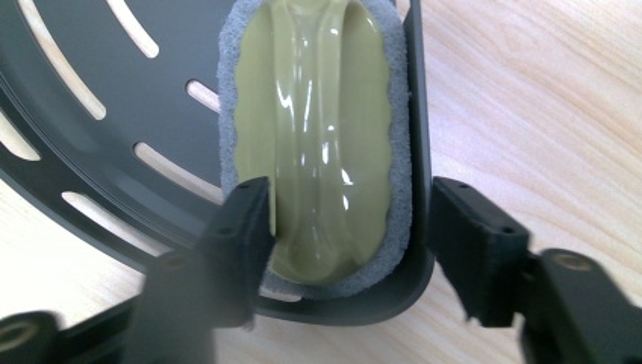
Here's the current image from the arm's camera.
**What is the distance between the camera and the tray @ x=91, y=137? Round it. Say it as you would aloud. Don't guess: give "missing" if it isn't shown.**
Seventeen centimetres.

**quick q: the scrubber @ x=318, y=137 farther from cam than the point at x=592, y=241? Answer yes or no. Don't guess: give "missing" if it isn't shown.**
No.

